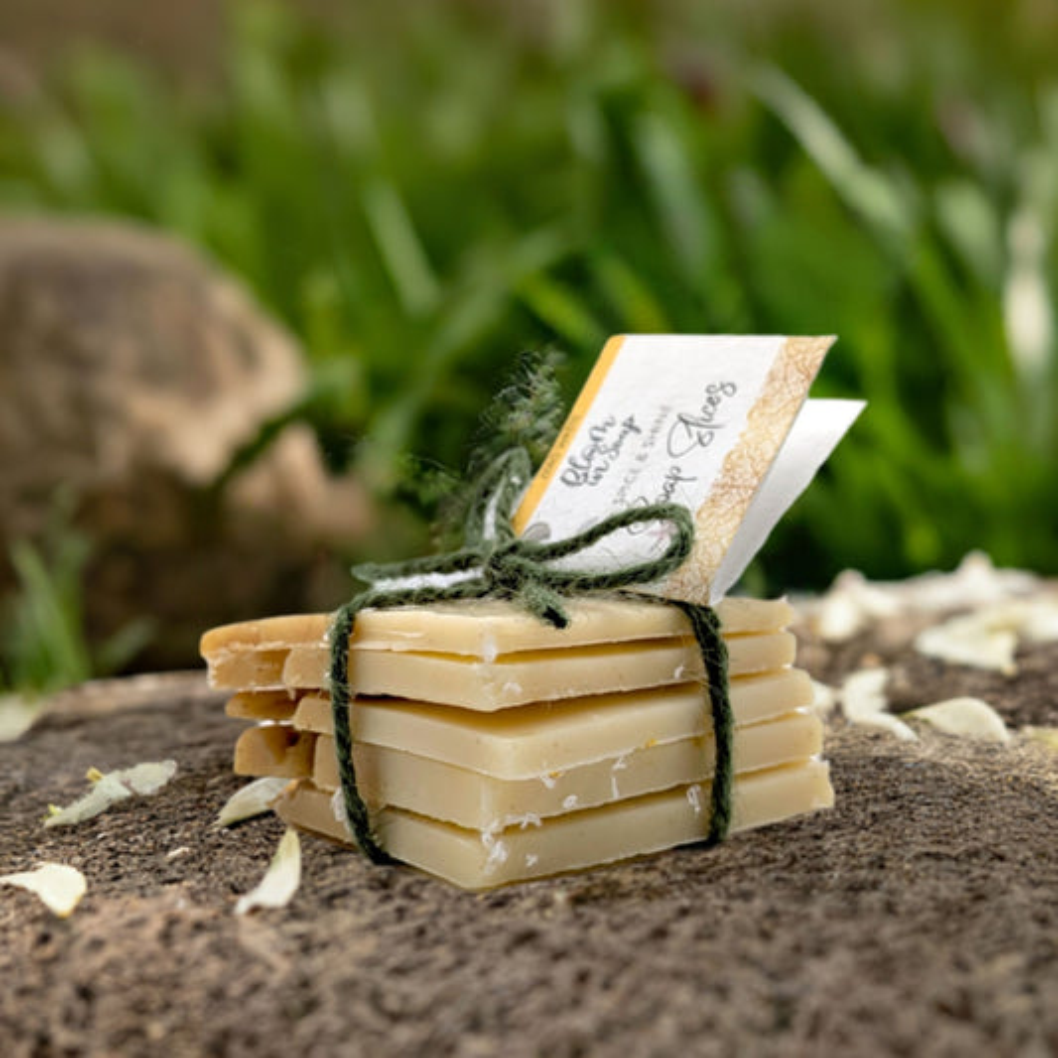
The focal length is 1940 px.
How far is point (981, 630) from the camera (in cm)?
42.8
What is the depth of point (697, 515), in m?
0.284
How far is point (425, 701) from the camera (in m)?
0.278
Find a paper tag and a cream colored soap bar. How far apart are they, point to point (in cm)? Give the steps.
Paper tag: at (685, 447), depth ≈ 29.2 cm
Cream colored soap bar: at (491, 626), depth ≈ 26.2 cm
Gap across the image ≈ 3.8 cm
Depth gap = 29.2 - 26.2 = 3.0 cm
Distance = sqrt(gap across the image^2 + depth gap^2) = sqrt(3.8^2 + 3.0^2) = 4.8 cm
